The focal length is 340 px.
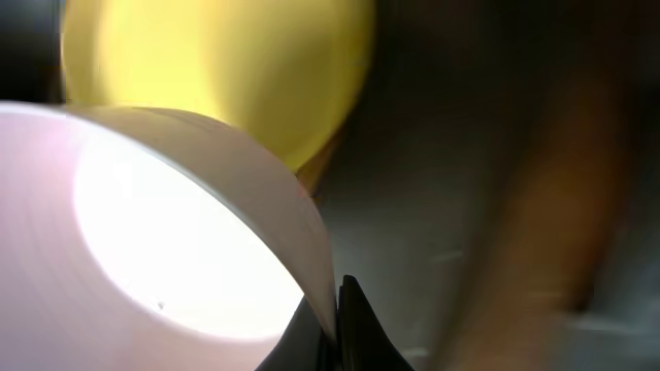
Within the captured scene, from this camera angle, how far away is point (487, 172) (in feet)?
0.747

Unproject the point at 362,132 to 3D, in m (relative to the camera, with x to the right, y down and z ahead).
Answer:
(0.025, -0.036, 0.233)

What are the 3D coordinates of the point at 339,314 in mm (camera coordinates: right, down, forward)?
(3, 29, 74)

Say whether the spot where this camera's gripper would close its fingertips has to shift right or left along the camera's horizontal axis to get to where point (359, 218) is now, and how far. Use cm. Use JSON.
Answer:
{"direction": "right", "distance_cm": 2.3}

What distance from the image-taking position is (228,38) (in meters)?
0.218

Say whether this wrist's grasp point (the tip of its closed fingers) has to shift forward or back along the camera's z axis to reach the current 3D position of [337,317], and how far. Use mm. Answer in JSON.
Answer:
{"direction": "back", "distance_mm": 22}

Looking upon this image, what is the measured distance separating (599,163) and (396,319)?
16.3 centimetres

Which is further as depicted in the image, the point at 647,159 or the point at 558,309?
the point at 558,309

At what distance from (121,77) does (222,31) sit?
0.080 m

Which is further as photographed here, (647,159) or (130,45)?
(130,45)

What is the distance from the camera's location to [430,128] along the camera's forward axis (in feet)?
0.755

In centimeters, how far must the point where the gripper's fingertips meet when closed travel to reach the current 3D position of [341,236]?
14.3

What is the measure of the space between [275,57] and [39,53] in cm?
18.3

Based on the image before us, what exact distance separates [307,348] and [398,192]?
0.597 ft

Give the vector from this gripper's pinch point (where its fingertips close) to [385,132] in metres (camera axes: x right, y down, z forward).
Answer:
(0.041, -0.071, 0.138)

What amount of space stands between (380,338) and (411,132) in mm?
185

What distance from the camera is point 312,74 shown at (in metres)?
0.214

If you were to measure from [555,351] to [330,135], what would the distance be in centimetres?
19.3

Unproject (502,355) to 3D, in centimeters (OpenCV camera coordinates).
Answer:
(12.0, 11.6, 22.6)

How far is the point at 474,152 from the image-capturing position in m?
0.228

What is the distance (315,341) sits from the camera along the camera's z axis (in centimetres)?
6.4

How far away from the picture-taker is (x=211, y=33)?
0.721ft

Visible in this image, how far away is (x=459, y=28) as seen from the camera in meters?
0.226

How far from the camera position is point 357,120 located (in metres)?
0.233
